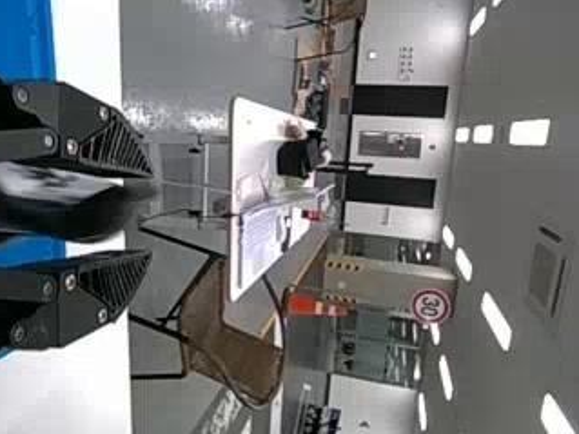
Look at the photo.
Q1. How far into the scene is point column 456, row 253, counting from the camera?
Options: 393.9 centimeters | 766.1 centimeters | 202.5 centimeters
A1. 766.1 centimeters

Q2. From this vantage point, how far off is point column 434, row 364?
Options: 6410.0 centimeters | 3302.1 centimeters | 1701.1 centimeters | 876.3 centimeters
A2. 876.3 centimeters

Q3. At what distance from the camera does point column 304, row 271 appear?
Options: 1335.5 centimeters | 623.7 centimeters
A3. 623.7 centimeters

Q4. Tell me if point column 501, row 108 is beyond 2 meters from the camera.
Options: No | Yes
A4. Yes

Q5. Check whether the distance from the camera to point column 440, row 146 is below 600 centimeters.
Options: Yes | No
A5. No

